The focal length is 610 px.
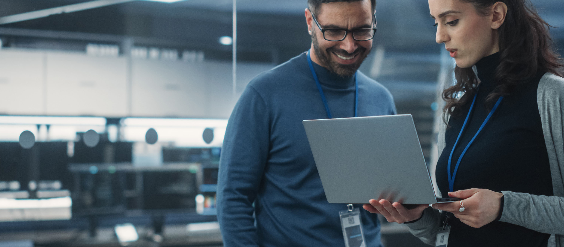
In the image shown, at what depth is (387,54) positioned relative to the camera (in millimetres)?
3622

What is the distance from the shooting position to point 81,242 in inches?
126

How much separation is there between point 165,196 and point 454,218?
2272 mm

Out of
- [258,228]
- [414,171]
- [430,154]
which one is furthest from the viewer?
[430,154]

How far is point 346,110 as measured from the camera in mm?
1794

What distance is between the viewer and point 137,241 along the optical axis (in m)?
3.34

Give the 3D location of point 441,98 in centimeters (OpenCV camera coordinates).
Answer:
(44, -7, 167)

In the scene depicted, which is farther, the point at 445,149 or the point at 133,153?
the point at 133,153

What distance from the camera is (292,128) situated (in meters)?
1.71

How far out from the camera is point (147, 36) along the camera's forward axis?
339cm

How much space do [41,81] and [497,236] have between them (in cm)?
257

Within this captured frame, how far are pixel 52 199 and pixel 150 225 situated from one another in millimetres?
523

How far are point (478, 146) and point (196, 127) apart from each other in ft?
7.67

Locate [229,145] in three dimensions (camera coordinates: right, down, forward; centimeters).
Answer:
(-14, 6, 171)

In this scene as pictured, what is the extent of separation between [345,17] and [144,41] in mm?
1967

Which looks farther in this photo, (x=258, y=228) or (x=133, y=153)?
(x=133, y=153)

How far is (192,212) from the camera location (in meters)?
3.49

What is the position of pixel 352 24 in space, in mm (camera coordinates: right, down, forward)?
(198, -275, 1703)

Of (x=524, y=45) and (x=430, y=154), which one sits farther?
(x=430, y=154)

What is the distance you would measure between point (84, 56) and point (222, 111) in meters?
0.79

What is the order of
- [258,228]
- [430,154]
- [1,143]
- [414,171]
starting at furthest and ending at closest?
[430,154] > [1,143] > [258,228] > [414,171]

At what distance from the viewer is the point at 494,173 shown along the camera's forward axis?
1.33 metres

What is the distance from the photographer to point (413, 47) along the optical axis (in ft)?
11.9
